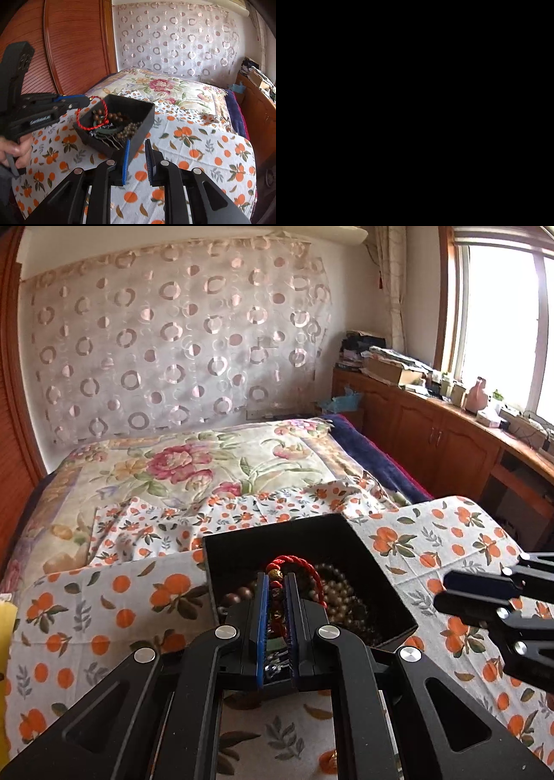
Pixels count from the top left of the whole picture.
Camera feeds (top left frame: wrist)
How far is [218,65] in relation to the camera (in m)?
1.27

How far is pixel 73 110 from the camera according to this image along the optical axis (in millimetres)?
321

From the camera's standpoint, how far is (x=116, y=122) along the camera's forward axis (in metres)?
0.23

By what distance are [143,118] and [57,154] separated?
23.0cm

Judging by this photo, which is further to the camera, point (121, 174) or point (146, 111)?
point (146, 111)

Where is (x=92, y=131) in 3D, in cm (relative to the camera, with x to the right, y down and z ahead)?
(-9.7, 3.4, 21.4)

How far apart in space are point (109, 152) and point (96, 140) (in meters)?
0.03

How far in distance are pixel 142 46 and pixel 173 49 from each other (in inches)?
22.72

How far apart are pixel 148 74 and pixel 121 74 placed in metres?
0.33

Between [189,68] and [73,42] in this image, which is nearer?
[73,42]

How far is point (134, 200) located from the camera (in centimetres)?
12.8

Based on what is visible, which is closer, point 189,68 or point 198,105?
point 198,105

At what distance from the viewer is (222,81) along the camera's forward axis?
1399 millimetres

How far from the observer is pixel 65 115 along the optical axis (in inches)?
12.13

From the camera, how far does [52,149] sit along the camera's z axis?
20.3 centimetres

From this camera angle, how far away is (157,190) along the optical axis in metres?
0.14

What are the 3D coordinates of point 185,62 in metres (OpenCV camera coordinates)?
(0.852, -0.969, 1.576)
